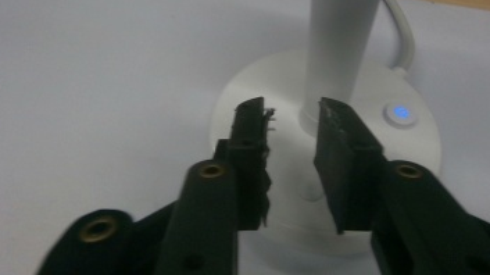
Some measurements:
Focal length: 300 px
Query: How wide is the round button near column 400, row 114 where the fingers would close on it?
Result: 16 mm
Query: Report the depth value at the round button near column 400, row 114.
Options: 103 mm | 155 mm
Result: 155 mm
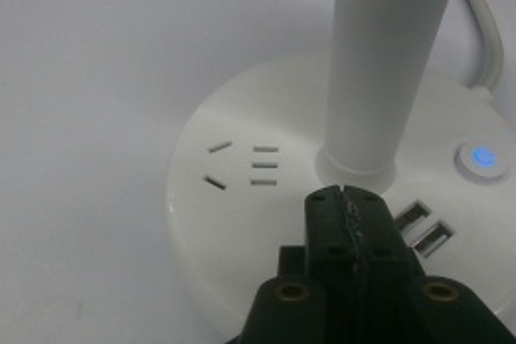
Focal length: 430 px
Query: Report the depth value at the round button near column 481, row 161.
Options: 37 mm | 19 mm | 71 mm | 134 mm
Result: 134 mm
